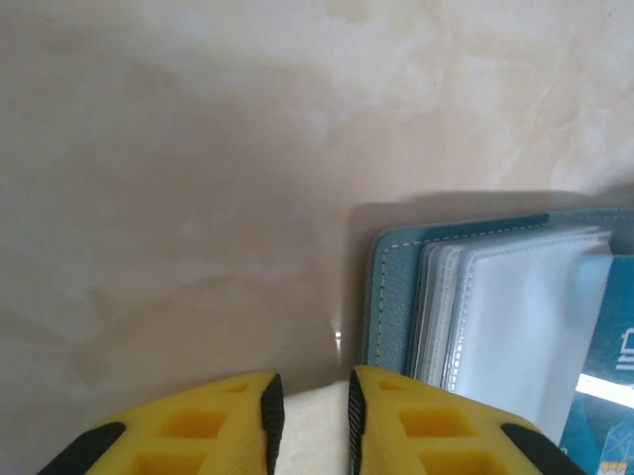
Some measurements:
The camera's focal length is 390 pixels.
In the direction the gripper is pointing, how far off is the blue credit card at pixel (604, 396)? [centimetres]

Roughly 2.1 centimetres

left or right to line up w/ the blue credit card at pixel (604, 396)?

Right

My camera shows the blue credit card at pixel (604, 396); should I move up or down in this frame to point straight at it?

Down

